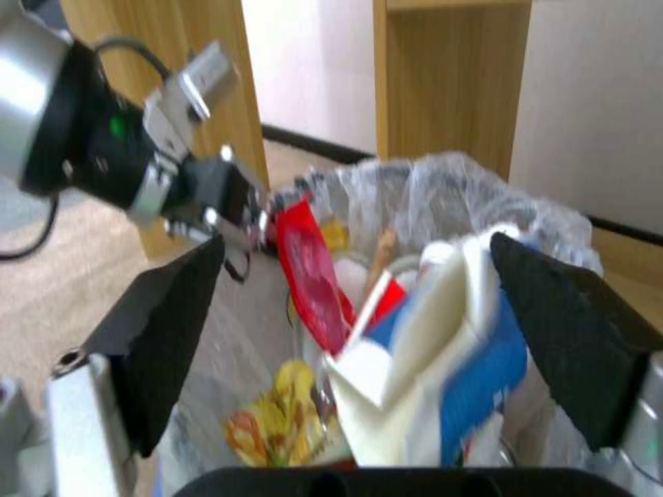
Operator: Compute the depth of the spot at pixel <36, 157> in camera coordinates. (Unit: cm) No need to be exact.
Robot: 15
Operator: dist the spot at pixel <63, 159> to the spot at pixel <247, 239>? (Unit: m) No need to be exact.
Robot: 0.10
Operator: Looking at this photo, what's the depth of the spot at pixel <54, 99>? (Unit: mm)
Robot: 151
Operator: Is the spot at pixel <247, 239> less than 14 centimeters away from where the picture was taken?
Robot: No.
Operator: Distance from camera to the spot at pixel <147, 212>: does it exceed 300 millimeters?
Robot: No.
